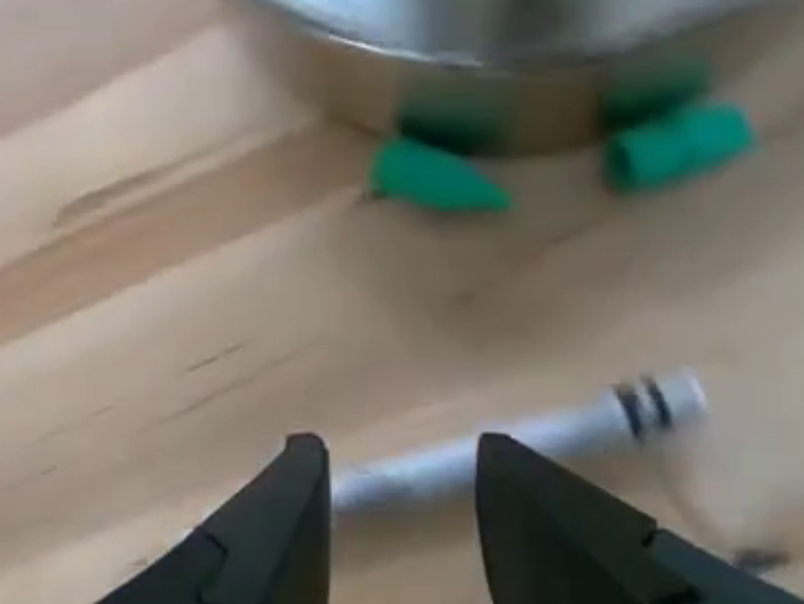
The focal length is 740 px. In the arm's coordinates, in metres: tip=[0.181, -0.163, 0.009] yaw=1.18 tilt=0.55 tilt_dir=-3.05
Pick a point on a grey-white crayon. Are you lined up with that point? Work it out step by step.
Grey-white crayon: pixel (589, 425)
Going straight down, the gripper lands at: (438, 457)
Error right in the image ~ 0.026 m
Error up in the image ~ 0.006 m
Image right, in the arm's axes = (cos(yaw), sin(yaw)) = (cos(1.18), sin(1.18)) = (0.381, 0.925)
Image up, in the arm's axes = (-sin(yaw), cos(yaw)) = (-0.925, 0.381)
Move = error right * image right + error up * image up = 0.026 * (0.381, 0.925) + 0.006 * (-0.925, 0.381) = (0.004, 0.026) m
New position = tip + move = (0.181, -0.163) + (0.004, 0.026) = (0.185, -0.137) m
Length of the move = sqrt(0.004**2 + 0.026**2) = 0.026 m
Lined up (within 0.02 m)? 0.026 >= 0.02, so no
